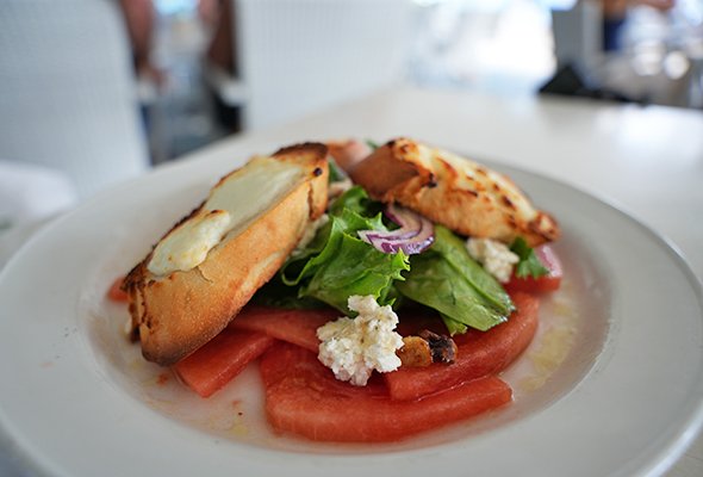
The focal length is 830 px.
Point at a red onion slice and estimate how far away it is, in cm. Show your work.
Position in the image: (404, 235)
Edge pixels: (359, 236), (434, 229)
Size in pixels = √((434 - 359)² + (236 - 229)²) = 75 px
Actual size ≈ 2.9 cm
Depth = focal length · actual size / size in pixels = 830 · 2.9 / 75 = 32.1 cm
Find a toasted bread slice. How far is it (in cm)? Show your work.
Position in the image: (225, 251)
Edge pixels: (142, 351), (323, 146)
Size in pixels = √((323 - 142)² + (351 - 146)²) = 273 px
Actual size ≈ 9.6 cm
Depth = focal length · actual size / size in pixels = 830 · 9.6 / 273 = 29.2 cm
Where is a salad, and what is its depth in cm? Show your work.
Position in the image: (381, 321)
Edge pixels: (174, 371), (560, 278)
Size in pixels = √((560 - 174)² + (371 - 278)²) = 397 px
Actual size ≈ 14.3 cm
Depth = focal length · actual size / size in pixels = 830 · 14.3 / 397 = 29.9 cm
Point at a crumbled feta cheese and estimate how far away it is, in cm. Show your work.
Position in the image: (361, 341)
Edge pixels: (333, 371), (391, 309)
Size in pixels = √((391 - 333)² + (371 - 309)²) = 85 px
Actual size ≈ 2.9 cm
Depth = focal length · actual size / size in pixels = 830 · 2.9 / 85 = 28.3 cm
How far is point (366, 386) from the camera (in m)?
0.282
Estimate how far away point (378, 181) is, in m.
0.341
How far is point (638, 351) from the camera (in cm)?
27.3
